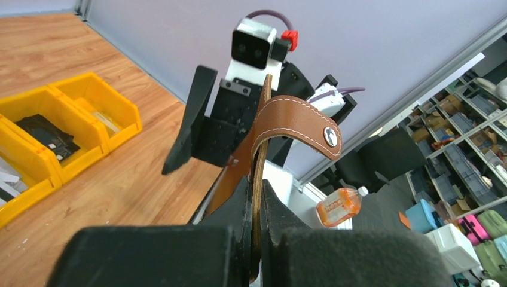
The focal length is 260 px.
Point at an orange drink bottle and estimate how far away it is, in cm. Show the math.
Position in the image: (338, 206)
Edge pixels: (319, 217), (367, 190)
Span in pixels = √((367 − 319)² + (217 − 190)²) = 55 px
Real span ≈ 19.8 cm
Distance = focal length × real span ÷ span in pixels = 260 × 19.8 ÷ 55 = 93.6 cm
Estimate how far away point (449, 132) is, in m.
5.05
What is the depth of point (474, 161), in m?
4.23
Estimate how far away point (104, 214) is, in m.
0.53
